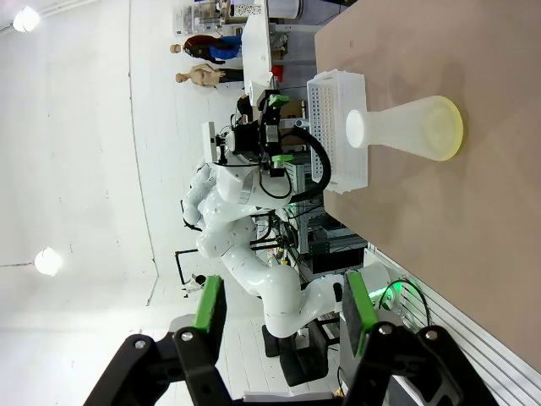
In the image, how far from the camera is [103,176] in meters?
4.28

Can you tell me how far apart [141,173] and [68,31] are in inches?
106.69

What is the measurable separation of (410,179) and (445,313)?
0.36 meters

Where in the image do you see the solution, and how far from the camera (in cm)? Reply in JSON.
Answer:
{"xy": [450, 127], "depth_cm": 39.3}

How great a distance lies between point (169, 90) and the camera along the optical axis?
418.9 cm

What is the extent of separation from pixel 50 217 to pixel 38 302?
142.1 cm

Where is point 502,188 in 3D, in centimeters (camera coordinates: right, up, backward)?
(30.7, 2.6, -32.7)

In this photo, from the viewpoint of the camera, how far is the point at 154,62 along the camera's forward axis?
4009 mm

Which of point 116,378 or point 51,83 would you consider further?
point 51,83

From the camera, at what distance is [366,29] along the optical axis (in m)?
0.59

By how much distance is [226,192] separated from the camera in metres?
0.63

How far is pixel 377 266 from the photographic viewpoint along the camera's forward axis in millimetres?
919

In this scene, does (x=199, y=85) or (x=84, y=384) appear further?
(x=199, y=85)

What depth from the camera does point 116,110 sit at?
4.06 metres

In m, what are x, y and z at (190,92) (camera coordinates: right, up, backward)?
(-1.227, 1.724, -4.281)

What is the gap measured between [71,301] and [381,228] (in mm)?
4847

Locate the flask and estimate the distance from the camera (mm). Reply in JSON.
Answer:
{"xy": [397, 127], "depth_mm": 382}

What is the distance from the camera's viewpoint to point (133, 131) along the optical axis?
4218 mm

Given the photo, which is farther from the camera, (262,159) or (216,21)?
(216,21)

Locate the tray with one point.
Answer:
(337, 127)
